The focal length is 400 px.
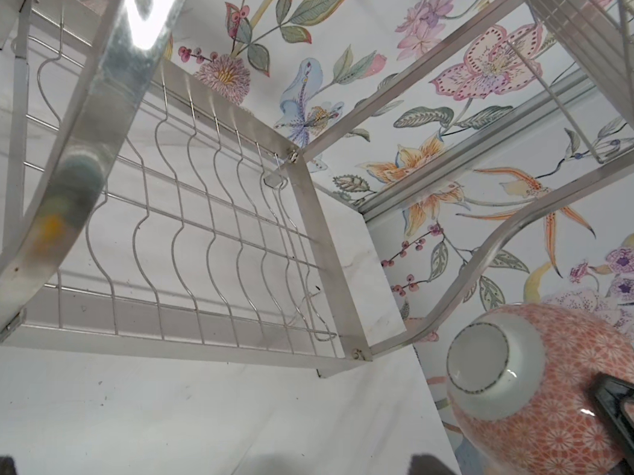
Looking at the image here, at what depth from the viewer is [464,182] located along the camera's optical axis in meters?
0.86

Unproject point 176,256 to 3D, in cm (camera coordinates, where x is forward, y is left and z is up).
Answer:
(36.3, 13.3, -1.7)

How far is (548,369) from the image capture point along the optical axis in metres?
0.28

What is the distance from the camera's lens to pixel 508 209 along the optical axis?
0.82 metres

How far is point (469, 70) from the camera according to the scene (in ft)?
2.36

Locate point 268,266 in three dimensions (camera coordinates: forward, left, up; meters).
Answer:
(0.491, 0.062, -0.033)

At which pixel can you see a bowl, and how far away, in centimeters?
[542,400], 27.5 centimeters

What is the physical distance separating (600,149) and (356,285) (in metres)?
0.43

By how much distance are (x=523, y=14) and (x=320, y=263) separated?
0.45 meters

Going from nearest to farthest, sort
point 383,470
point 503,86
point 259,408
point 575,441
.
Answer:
point 575,441 < point 259,408 < point 383,470 < point 503,86

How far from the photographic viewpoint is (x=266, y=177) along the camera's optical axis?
577mm

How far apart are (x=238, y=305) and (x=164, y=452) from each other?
164 mm

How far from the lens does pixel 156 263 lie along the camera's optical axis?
0.34 m

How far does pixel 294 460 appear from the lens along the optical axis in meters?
0.38

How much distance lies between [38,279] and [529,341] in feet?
0.93

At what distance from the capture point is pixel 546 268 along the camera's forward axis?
76.5 centimetres

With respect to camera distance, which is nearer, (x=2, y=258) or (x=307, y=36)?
(x=2, y=258)

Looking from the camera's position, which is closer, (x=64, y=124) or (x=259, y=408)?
(x=64, y=124)
